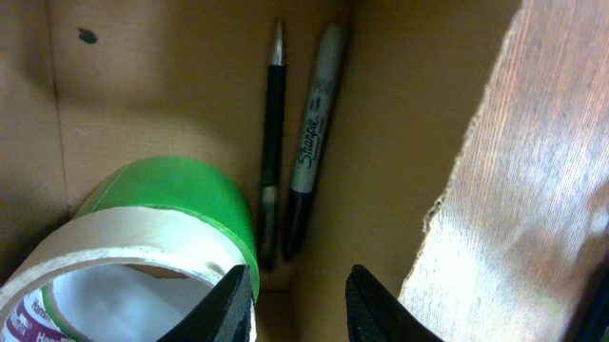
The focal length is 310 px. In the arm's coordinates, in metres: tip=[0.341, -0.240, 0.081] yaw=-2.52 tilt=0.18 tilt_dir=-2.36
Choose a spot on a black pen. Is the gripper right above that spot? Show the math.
Black pen: pixel (273, 123)
Going straight down, the gripper lands at: (277, 169)
Error right in the picture ≈ -0.001 m
Error up in the picture ≈ 0.026 m
Picture right, in the arm's axes = (cos(yaw), sin(yaw)) = (cos(-2.52), sin(-2.52)) = (-0.813, -0.582)
Picture up, in the arm's axes = (-sin(yaw), cos(yaw)) = (0.582, -0.813)
Move = error right × picture right + error up × picture up = -0.001 × (-0.813, -0.582) + 0.026 × (0.582, -0.813) = (0.016, -0.021) m
Target = tip + move = (0.341, -0.240) + (0.016, -0.021) = (0.357, -0.261) m
Distance to move = √(0.016² + (-0.021)²) = 0.026 m
Lined up (within 0.02 m)? 0.026 ≥ 0.02, so no
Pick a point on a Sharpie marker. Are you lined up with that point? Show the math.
Sharpie marker: pixel (312, 133)
Going straight down, the gripper lands at: (277, 169)
Error right in the picture ≈ 0.020 m
Error up in the picture ≈ 0.020 m
Picture right, in the arm's axes = (cos(yaw), sin(yaw)) = (cos(-2.52), sin(-2.52)) = (-0.813, -0.582)
Picture up, in the arm's axes = (-sin(yaw), cos(yaw)) = (0.582, -0.813)
Move = error right × picture right + error up × picture up = 0.020 × (-0.813, -0.582) + 0.020 × (0.582, -0.813) = (-0.005, -0.028) m
Target = tip + move = (0.341, -0.240) + (-0.005, -0.028) = (0.336, -0.268) m
Distance to move = √((-0.005)² + (-0.028)²) = 0.028 m
Lined up (within 0.02 m)? 0.028 ≥ 0.02, so no
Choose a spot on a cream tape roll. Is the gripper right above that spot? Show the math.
Cream tape roll: pixel (113, 241)
Going straight down, the gripper lands at: (277, 169)
Error right in the picture ≈ -0.057 m
Error up in the picture ≈ 0.010 m (measured parallel to the ground, though from here the point appears below the landing spot)
Picture right, in the arm's axes = (cos(yaw), sin(yaw)) = (cos(-2.52), sin(-2.52)) = (-0.813, -0.582)
Picture up, in the arm's axes = (-sin(yaw), cos(yaw)) = (0.582, -0.813)
Move = error right × picture right + error up × picture up = -0.057 × (-0.813, -0.582) + 0.010 × (0.582, -0.813) = (0.052, 0.025) m
Target = tip + move = (0.341, -0.240) + (0.052, 0.025) = (0.393, -0.215) m
Distance to move = √(0.052² + 0.025²) = 0.058 m
Lined up (within 0.02 m)? 0.058 ≥ 0.02, so no
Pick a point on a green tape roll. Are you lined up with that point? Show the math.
Green tape roll: pixel (190, 194)
Going straight down, the gripper lands at: (277, 169)
Error right in the picture ≈ -0.040 m
Error up in the picture ≈ 0.006 m (measured parallel to the ground, though from here the point appears below the landing spot)
Picture right, in the arm's axes = (cos(yaw), sin(yaw)) = (cos(-2.52), sin(-2.52)) = (-0.813, -0.582)
Picture up, in the arm's axes = (-sin(yaw), cos(yaw)) = (0.582, -0.813)
Move = error right × picture right + error up × picture up = -0.040 × (-0.813, -0.582) + 0.006 × (0.582, -0.813) = (0.036, 0.018) m
Target = tip + move = (0.341, -0.240) + (0.036, 0.018) = (0.377, -0.222) m
Distance to move = √(0.036² + 0.018²) = 0.040 m
Lined up (within 0.02 m)? 0.040 ≥ 0.02, so no
